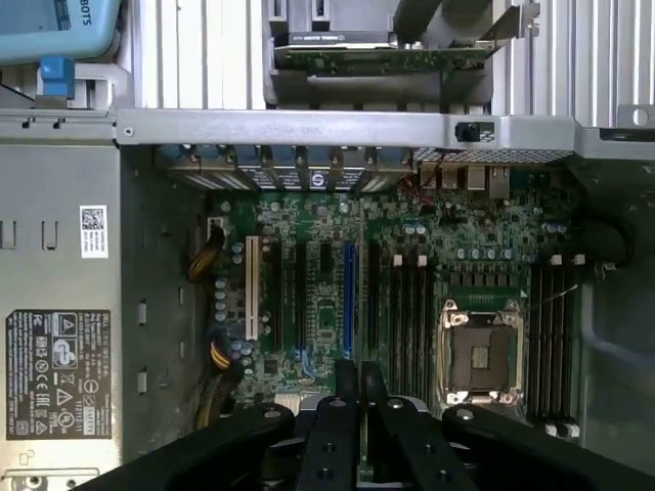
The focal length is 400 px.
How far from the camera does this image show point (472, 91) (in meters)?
0.363

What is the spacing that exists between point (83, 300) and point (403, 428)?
170mm

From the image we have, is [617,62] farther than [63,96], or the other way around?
[617,62]

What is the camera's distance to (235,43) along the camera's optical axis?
0.355 meters

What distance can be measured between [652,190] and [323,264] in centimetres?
23.4

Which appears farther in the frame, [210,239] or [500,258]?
[500,258]

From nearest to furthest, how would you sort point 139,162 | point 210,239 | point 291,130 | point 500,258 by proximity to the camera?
point 291,130, point 139,162, point 210,239, point 500,258

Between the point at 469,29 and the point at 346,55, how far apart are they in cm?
14.7

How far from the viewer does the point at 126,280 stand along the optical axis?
0.659 feet

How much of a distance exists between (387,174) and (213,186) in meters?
0.140

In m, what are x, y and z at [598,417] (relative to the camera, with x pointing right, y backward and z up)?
(0.228, -0.334, -0.141)

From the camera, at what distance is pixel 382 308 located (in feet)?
1.142

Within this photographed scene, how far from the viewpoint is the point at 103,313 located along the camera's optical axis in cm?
19.5

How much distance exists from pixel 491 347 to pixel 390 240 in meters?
0.129

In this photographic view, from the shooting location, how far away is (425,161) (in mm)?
305

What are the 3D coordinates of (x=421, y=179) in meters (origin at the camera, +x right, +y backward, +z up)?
(0.078, -0.333, 0.058)

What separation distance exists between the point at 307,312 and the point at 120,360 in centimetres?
17.2

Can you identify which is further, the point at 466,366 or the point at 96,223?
the point at 466,366

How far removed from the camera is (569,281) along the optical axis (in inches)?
13.76

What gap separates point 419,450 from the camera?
8.3 cm

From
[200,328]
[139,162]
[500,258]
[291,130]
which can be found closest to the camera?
[291,130]

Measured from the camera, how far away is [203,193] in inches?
13.04

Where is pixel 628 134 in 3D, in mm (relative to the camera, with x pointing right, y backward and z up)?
(164, -216, 63)
